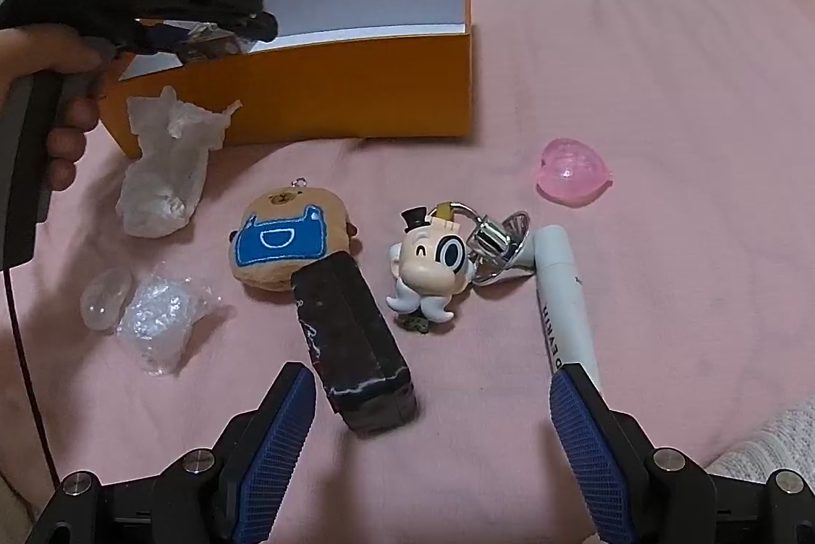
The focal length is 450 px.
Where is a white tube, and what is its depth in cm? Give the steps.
Pixel: (566, 309)
Edges: (541, 314), (585, 306)
Apparent size = √((585 − 541)² + (314 − 306)²) = 45 px
Actual size ≈ 1.7 cm
Distance = focal length × actual size ÷ apparent size = 450 × 1.7 ÷ 45 = 17.0 cm
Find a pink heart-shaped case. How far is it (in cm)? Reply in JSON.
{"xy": [573, 172], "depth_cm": 20.8}
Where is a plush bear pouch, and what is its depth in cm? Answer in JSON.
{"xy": [287, 237], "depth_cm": 17.1}
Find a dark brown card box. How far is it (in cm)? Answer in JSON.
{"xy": [352, 345], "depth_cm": 13.7}
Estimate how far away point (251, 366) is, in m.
0.17
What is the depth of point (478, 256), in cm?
17.2
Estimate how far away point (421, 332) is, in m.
0.18
